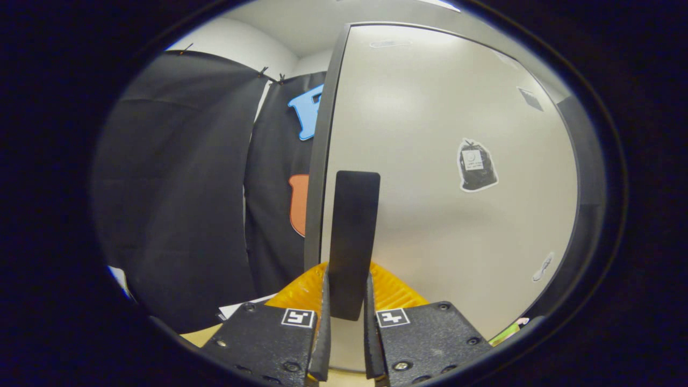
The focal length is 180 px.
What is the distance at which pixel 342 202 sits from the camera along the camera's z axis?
4.79 inches

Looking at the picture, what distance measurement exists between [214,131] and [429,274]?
972 mm

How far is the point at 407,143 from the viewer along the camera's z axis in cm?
15.0

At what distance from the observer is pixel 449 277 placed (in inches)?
5.08

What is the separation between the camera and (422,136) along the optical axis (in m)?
0.144

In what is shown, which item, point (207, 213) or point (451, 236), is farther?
point (207, 213)

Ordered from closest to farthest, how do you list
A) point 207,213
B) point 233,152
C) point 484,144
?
point 484,144 < point 207,213 < point 233,152

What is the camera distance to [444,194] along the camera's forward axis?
0.136 metres

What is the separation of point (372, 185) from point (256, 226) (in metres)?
0.798

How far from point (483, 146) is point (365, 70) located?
17.7 centimetres

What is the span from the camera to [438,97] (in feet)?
0.441

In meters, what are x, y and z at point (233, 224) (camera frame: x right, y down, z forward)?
(-0.526, 0.144, 0.671)

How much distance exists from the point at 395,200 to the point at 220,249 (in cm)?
80.2

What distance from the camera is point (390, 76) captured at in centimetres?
15.4

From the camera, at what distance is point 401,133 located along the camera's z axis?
152 millimetres

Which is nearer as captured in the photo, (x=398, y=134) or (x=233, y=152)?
(x=398, y=134)

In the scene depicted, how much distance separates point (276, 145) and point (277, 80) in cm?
63.5

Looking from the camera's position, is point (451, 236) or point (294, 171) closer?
point (451, 236)

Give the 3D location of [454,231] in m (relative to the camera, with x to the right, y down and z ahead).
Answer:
(0.099, 0.035, 0.132)

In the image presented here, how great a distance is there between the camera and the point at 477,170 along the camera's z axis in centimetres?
12.1

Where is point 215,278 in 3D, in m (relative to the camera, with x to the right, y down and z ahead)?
(-0.595, 0.421, 0.536)

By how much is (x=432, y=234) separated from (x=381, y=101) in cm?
16.4

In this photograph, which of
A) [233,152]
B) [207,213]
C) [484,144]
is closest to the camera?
[484,144]
